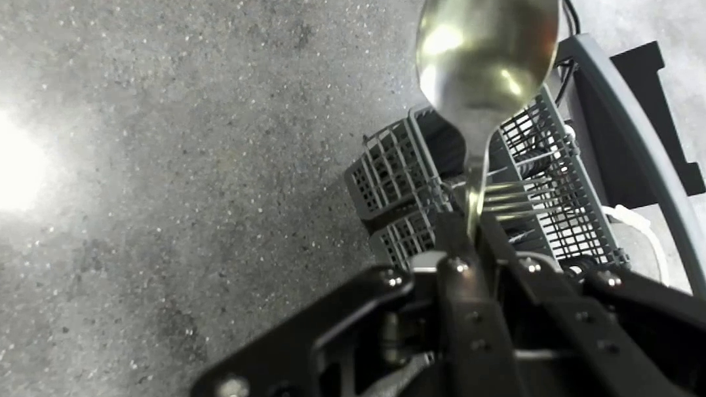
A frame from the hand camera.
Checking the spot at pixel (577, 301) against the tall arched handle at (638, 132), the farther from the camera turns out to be the tall arched handle at (638, 132).
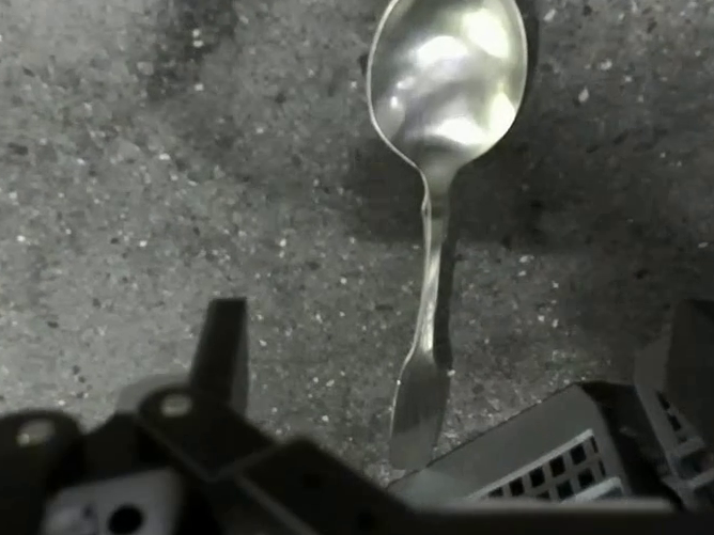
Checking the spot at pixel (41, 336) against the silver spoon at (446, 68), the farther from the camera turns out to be the spot at pixel (41, 336).
